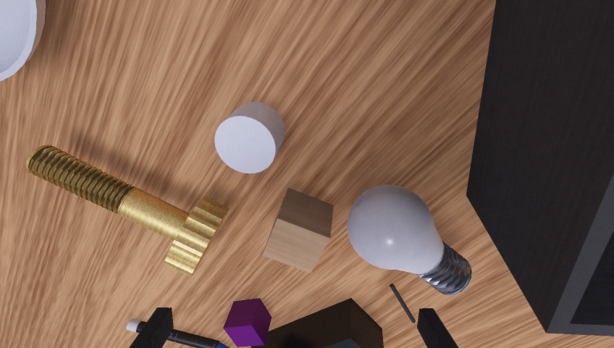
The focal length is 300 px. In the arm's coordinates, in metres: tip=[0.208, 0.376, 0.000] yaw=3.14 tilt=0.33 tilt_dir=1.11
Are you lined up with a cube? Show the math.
Cube: pixel (300, 230)
Where the gripper would land: (311, 233)
Gap right in the picture ~ -0.006 m
Gap up in the picture ~ 0.001 m
Picture right, in the arm's axes = (cos(yaw), sin(yaw)) = (cos(3.14), sin(3.14)) = (-1.000, 0.002)
Picture up, in the arm's axes = (-sin(yaw), cos(yaw)) = (-0.002, -1.000)
Move = gap right * picture right + gap up * picture up = -0.006 * (-1.000, 0.002) + 0.001 * (-0.002, -1.000) = (0.006, -0.001) m
New position = tip + move = (0.208, 0.376) + (0.006, -0.001) = (0.214, 0.375) m
Distance to move = sqrt(0.006**2 + (-0.001)**2) = 0.006 m
Lined up (within 0.02 m)? 0.006 < 0.02, so yes
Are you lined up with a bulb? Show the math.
Bulb: pixel (405, 238)
Where the gripper would land: (311, 233)
Gap right in the picture ~ 0.047 m
Gap up in the picture ~ 0.014 m
Picture right, in the arm's axes = (cos(yaw), sin(yaw)) = (cos(3.14), sin(3.14)) = (-1.000, 0.002)
Picture up, in the arm's axes = (-sin(yaw), cos(yaw)) = (-0.002, -1.000)
Move = gap right * picture right + gap up * picture up = 0.047 * (-1.000, 0.002) + 0.014 * (-0.002, -1.000) = (-0.047, -0.014) m
New position = tip + move = (0.208, 0.376) + (-0.047, -0.014) = (0.161, 0.362) m
Distance to move = sqrt((-0.047)**2 + (-0.014)**2) = 0.049 m
Lined up (within 0.02 m)? 0.049 >= 0.02, so no
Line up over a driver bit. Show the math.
Driver bit: pixel (402, 303)
Where the gripper would land: (311, 233)
Gap right in the picture ~ 0.070 m
Gap up in the picture ~ -0.085 m
Picture right, in the arm's axes = (cos(yaw), sin(yaw)) = (cos(3.14), sin(3.14)) = (-1.000, 0.002)
Picture up, in the arm's axes = (-sin(yaw), cos(yaw)) = (-0.002, -1.000)
Move = gap right * picture right + gap up * picture up = 0.070 * (-1.000, 0.002) + (-0.085) * (-0.002, -1.000) = (-0.070, 0.085) m
New position = tip + move = (0.208, 0.376) + (-0.070, 0.085) = (0.138, 0.461) m
Distance to move = sqrt((-0.070)**2 + 0.085**2) = 0.110 m
Lined up already (within 0.02 m)? 0.110 >= 0.02, so no
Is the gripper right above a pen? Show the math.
Pen: pixel (180, 336)
Where the gripper would land: (311, 233)
Gap right in the picture ~ -0.125 m
Gap up in the picture ~ -0.171 m
Picture right, in the arm's axes = (cos(yaw), sin(yaw)) = (cos(3.14), sin(3.14)) = (-1.000, 0.002)
Picture up, in the arm's axes = (-sin(yaw), cos(yaw)) = (-0.002, -1.000)
Move = gap right * picture right + gap up * picture up = -0.125 * (-1.000, 0.002) + (-0.171) * (-0.002, -1.000) = (0.125, 0.171) m
New position = tip + move = (0.208, 0.376) + (0.125, 0.171) = (0.333, 0.547) m
Distance to move = sqrt(0.125**2 + 0.171**2) = 0.212 m
Lined up (within 0.02 m)? 0.212 >= 0.02, so no
